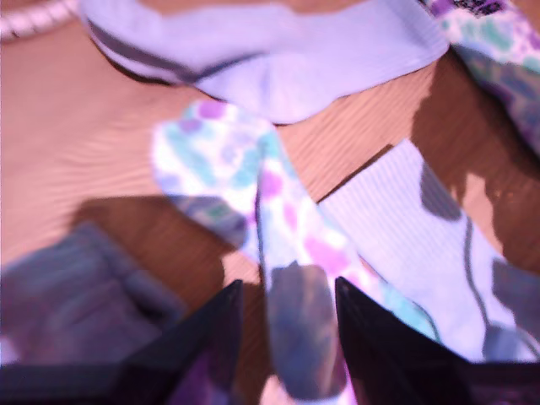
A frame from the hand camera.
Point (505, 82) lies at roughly 26.7 centimetres from the camera.
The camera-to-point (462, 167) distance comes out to 25.1 centimetres.
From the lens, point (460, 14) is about 28.4 centimetres away.
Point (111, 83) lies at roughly 23.7 centimetres from the camera.
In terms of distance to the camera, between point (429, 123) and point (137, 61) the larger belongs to point (429, 123).
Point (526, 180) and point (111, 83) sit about 27.5 centimetres from each other.
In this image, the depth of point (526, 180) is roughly 25.5 centimetres.
